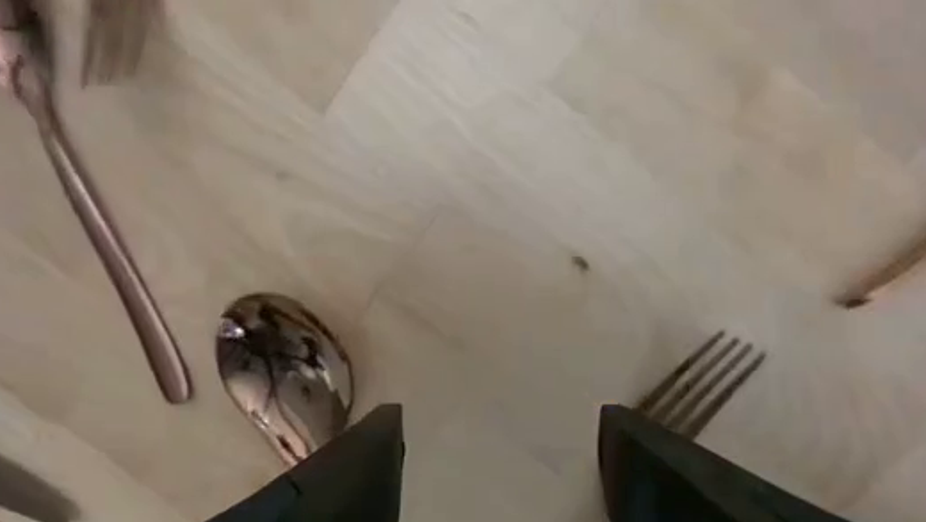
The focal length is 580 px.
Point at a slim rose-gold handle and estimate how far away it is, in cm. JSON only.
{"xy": [159, 346], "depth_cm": 19.4}
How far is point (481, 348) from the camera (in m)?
0.188
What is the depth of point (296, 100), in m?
0.178
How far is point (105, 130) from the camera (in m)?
0.182
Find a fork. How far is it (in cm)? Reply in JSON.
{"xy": [686, 399], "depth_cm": 18.7}
